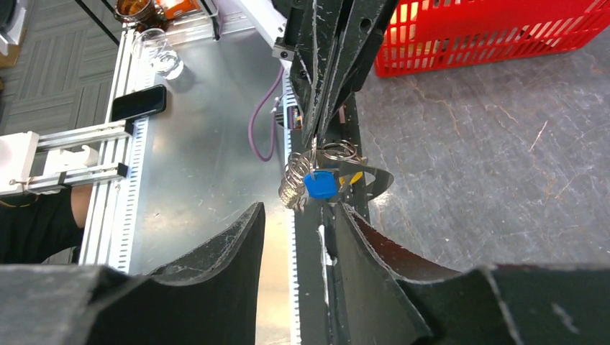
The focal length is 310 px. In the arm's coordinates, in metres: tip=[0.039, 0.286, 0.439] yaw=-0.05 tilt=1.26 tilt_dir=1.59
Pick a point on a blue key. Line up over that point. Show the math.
Blue key: at (321, 186)
Where the gripper would land: (352, 268)
Gap right in the picture ≈ 0.004 m
Gap up in the picture ≈ 0.029 m
Picture right, in the arm's axes = (cos(yaw), sin(yaw)) = (cos(-0.05), sin(-0.05)) = (0.999, -0.050)
Picture up, in the arm's axes = (-sin(yaw), cos(yaw)) = (0.050, 0.999)
Move = gap right × picture right + gap up × picture up = 0.004 × (0.999, -0.050) + 0.029 × (0.050, 0.999) = (0.005, 0.029) m
Target = tip + move = (0.039, 0.286) + (0.005, 0.029) = (0.044, 0.315) m
Length of the move = √(0.005² + 0.029²) = 0.029 m
Already lined up (within 0.02 m)? 0.029 ≥ 0.02, so no
